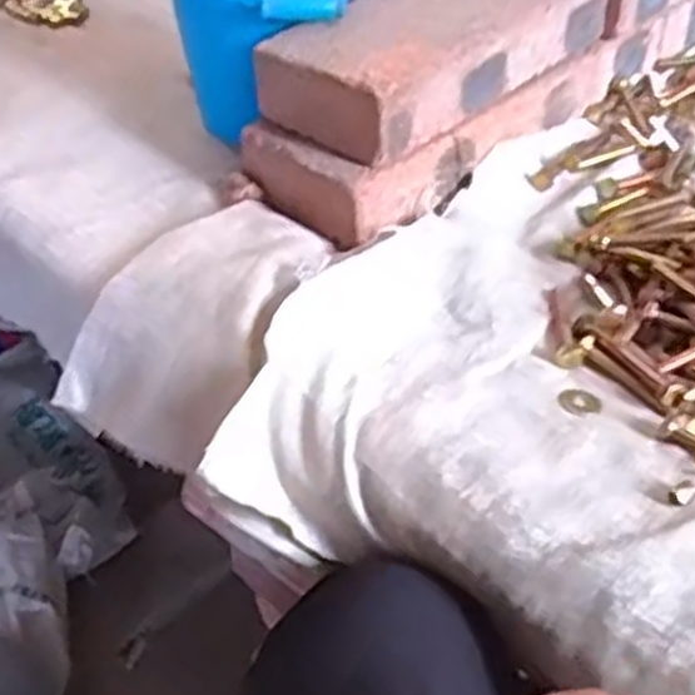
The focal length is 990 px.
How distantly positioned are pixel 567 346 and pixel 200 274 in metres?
0.213

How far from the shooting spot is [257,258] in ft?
1.910

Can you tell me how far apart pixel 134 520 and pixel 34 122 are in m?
0.536

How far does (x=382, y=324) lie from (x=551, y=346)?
0.312 feet

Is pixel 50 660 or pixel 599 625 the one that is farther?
pixel 50 660

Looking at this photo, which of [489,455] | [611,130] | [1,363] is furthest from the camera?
[1,363]

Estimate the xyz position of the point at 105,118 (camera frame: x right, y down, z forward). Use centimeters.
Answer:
(-18.1, -17.1, 73.6)

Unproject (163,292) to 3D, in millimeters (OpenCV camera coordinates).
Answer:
(-108, -32, 577)

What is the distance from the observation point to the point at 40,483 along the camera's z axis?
106.6 centimetres

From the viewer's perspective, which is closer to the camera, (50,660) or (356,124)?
(356,124)

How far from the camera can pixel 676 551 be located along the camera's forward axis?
1.525 feet

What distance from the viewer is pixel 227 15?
650 millimetres

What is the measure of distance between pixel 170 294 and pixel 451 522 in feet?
0.695

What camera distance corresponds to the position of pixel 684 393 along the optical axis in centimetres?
52.9

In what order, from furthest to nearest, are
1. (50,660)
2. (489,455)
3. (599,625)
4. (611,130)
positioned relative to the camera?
(50,660), (611,130), (489,455), (599,625)

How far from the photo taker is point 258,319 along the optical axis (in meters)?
0.552

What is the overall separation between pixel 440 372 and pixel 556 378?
0.064 meters

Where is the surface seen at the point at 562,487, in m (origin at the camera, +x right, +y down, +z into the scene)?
(0.105, 0.069, 0.491)

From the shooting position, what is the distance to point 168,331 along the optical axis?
1.865 feet

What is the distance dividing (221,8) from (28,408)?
0.629 meters

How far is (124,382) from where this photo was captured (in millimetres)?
581

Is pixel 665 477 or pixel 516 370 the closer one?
pixel 665 477

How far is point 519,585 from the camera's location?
1.550 ft
